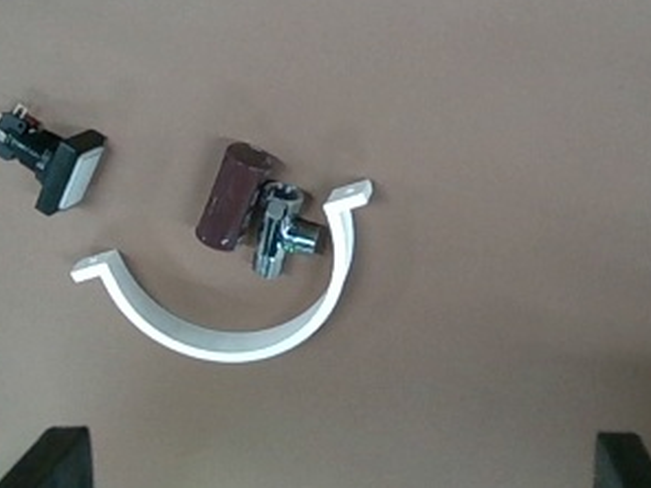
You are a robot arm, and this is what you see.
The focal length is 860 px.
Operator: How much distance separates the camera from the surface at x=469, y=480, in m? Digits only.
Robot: 0.601
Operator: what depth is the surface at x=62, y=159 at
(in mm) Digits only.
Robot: 514
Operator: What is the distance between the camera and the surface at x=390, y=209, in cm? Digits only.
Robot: 52.4
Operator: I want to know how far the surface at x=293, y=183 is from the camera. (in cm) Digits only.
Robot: 52.7
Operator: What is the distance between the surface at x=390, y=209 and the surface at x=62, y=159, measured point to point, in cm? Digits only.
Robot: 19.7
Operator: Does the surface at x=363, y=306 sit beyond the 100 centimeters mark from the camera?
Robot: No
